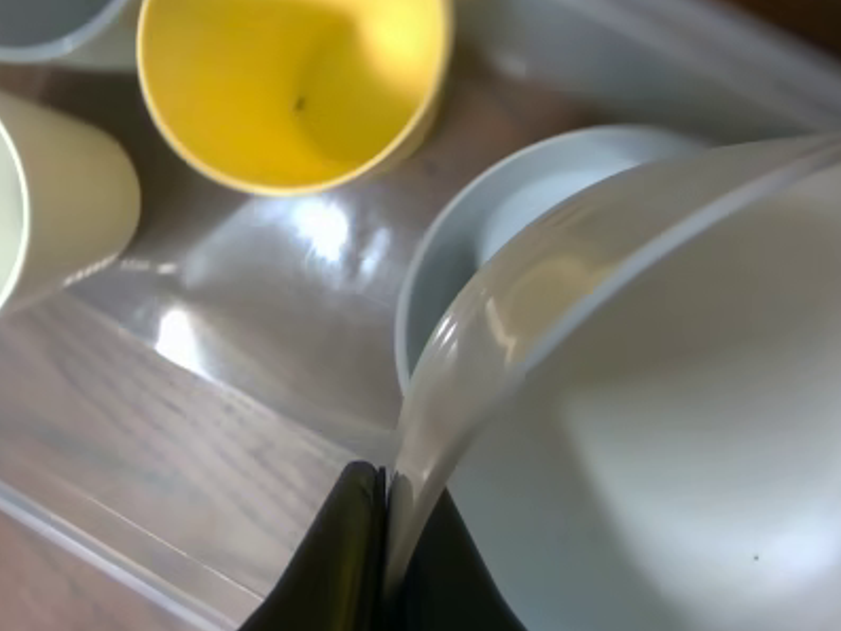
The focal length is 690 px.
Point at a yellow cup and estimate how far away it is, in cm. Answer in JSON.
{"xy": [251, 87], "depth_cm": 20.7}
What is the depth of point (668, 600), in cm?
13.2
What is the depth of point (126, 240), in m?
0.260
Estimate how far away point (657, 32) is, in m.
0.233
